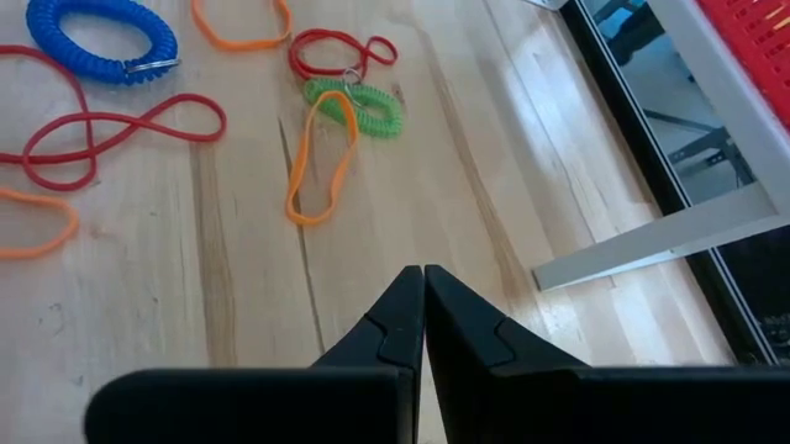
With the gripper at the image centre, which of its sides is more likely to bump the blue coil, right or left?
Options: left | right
left
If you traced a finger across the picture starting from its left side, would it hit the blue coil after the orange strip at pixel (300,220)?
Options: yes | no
no
